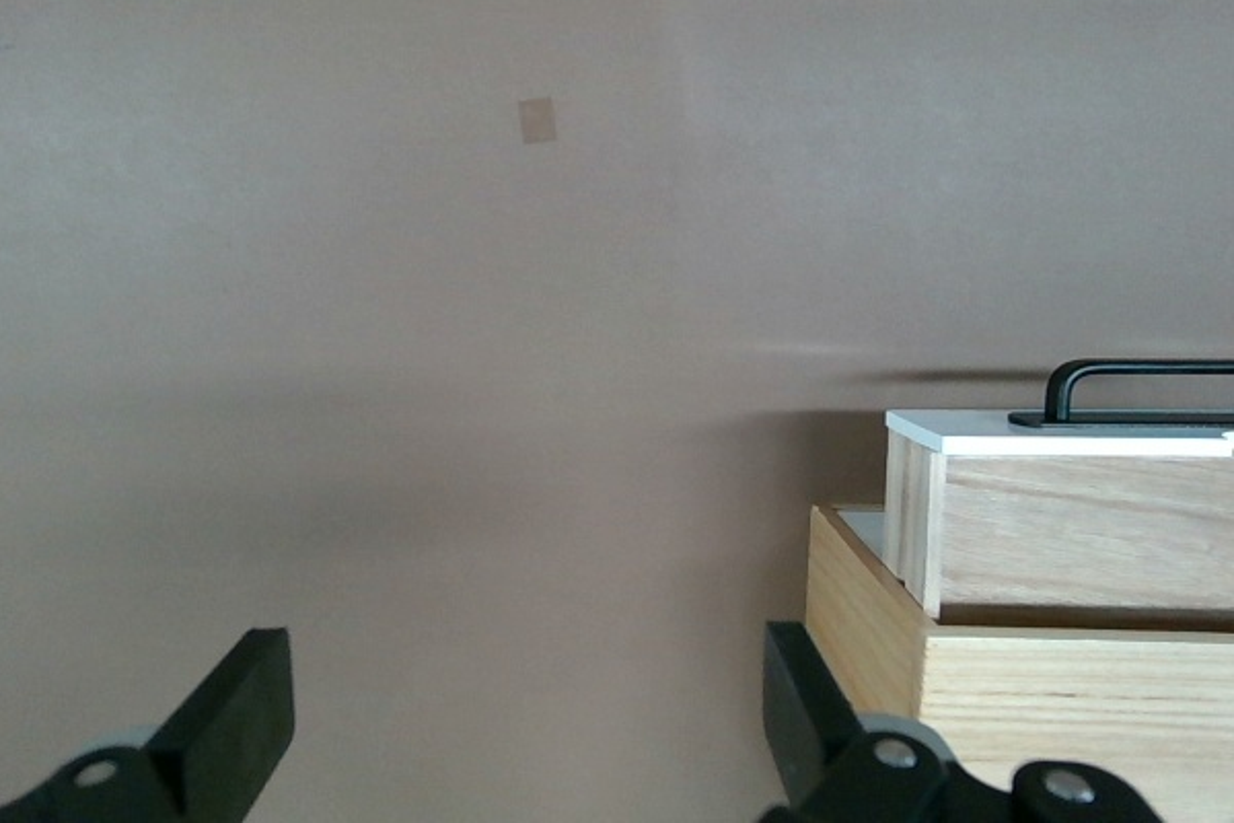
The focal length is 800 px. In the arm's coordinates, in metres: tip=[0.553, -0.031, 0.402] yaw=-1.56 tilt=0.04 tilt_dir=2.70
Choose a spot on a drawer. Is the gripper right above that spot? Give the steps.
Drawer: at (1068, 525)
Spot straight below the gripper: (578, 353)
Error right in the picture ≈ 0.253 m
Error up in the picture ≈ -0.069 m
Picture right, in the arm's axes = (cos(yaw), sin(yaw)) = (cos(-1.56), sin(-1.56)) = (0.011, -1.000)
Picture up, in the arm's axes = (-sin(yaw), cos(yaw)) = (1.000, 0.011)
Move = error right * picture right + error up * picture up = 0.253 * (0.011, -1.000) + (-0.069) * (1.000, 0.011) = (-0.066, -0.254) m
Goal = tip + move = (0.553, -0.031) + (-0.066, -0.254) = (0.487, -0.285) m
Length of the move = sqrt((-0.066)^2 + (-0.254)^2) = 0.262 m
Lined up (within 0.02 m)? 0.262 >= 0.02, so no
